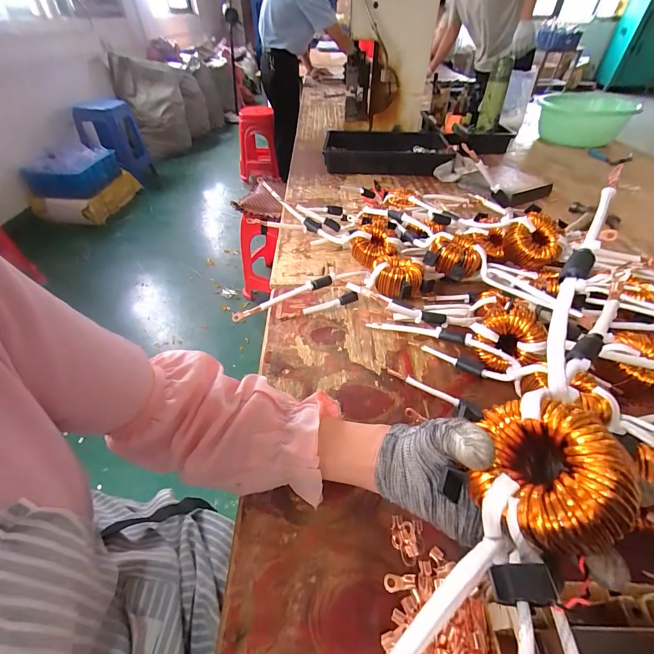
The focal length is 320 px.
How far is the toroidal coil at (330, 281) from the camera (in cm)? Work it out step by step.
Edges: (235, 313), (420, 286)
Physical size ≈ 28.6 cm
Size in pixels = √((420 − 235)² + (313 − 286)²) = 187 px
Depth = focal length × physical size ÷ size in pixels = 320 × 28.6 ÷ 187 = 48.9 cm
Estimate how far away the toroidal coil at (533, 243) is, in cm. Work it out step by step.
Edges: (502, 243), (561, 243)
Physical size ≈ 8.7 cm
Size in pixels = 561 − 502 = 59 px
Depth = focal length × physical size ÷ size in pixels = 320 × 8.7 ÷ 59 = 47.2 cm
